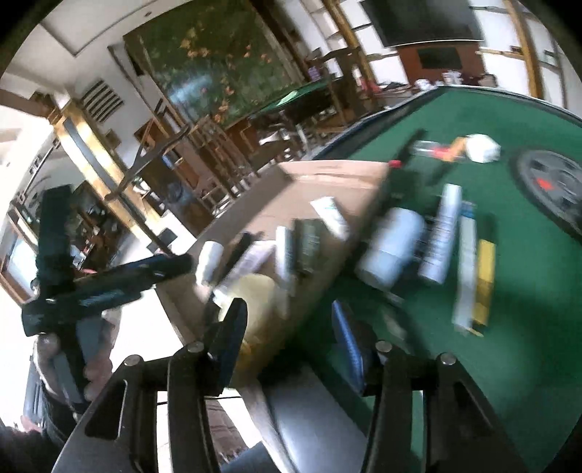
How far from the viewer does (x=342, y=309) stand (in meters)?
0.10

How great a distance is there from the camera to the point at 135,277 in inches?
5.11

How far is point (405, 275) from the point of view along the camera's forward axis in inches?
6.90

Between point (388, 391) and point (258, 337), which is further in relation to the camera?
point (258, 337)

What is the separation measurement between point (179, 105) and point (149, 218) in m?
1.60

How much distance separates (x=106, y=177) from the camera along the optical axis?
2044 millimetres

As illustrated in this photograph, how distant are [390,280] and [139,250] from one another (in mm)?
3825

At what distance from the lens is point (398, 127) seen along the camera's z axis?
402 mm

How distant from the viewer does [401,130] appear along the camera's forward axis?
1.276ft

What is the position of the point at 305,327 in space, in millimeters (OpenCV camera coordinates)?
(15, 78, 201)

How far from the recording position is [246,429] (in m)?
0.15

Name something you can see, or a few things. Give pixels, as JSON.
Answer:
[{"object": "green worktop", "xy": [527, 291]}]

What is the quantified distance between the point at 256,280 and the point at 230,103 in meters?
3.17

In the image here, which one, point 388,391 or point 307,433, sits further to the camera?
point 307,433

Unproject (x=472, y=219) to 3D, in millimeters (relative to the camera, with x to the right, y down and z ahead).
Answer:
(199, -27, 182)

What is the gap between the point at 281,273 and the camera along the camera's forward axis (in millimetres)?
234

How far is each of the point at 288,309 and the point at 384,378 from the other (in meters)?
0.14

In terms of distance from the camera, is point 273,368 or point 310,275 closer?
point 273,368
